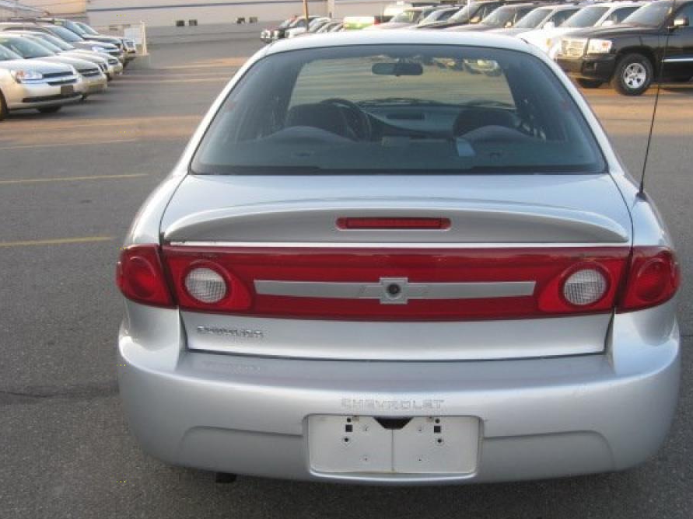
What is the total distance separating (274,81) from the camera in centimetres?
390

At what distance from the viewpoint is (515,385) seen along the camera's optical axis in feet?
8.23

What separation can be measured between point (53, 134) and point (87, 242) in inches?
306

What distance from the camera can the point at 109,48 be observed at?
95.7 feet

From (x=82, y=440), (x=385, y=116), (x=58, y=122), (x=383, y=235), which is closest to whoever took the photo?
(x=383, y=235)

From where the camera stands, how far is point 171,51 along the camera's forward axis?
5184 centimetres

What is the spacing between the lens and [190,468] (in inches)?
121

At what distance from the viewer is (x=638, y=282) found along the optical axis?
2.66 meters

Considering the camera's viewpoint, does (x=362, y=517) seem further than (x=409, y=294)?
Yes

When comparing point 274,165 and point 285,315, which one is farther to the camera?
point 274,165

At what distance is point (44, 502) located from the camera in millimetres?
3199

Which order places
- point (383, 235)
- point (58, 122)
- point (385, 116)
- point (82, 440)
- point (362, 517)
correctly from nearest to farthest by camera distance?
point (383, 235)
point (362, 517)
point (82, 440)
point (385, 116)
point (58, 122)

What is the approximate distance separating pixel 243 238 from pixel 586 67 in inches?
618

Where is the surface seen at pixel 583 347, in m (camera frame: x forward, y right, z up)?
(2.66, 0.73, -0.27)

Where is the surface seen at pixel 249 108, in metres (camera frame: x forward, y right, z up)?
(3.74, -0.42, 0.65)

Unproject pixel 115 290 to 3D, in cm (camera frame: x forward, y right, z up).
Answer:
(562, -149, -20)

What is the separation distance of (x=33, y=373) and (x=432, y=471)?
102 inches

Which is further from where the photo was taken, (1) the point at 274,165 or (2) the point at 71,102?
(2) the point at 71,102

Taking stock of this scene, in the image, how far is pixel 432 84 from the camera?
9278 millimetres

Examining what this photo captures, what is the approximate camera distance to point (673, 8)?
3.15 meters

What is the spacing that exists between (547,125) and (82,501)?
234 cm

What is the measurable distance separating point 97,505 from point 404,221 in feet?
5.21

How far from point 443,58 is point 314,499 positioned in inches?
77.3
